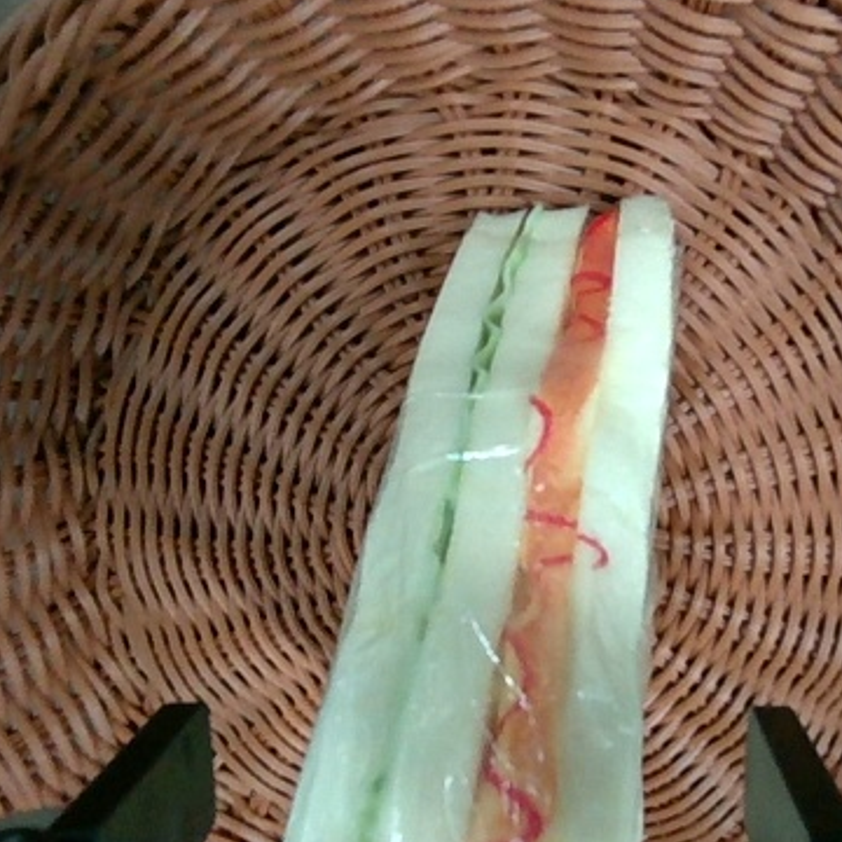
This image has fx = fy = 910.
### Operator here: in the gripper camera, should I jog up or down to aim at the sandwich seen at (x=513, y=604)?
up

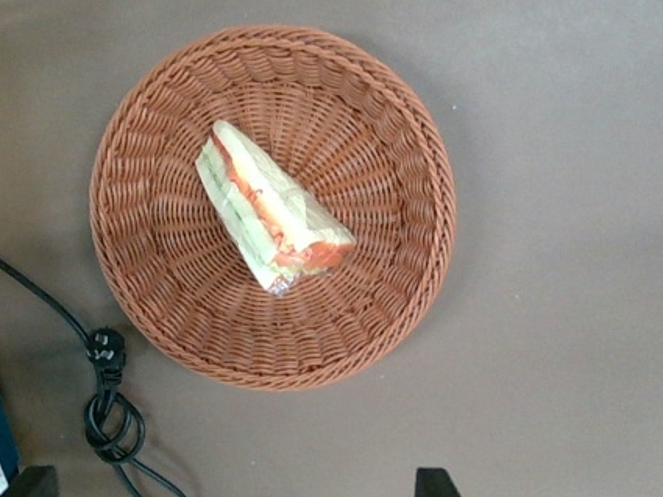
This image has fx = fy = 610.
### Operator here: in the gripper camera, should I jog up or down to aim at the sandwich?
up

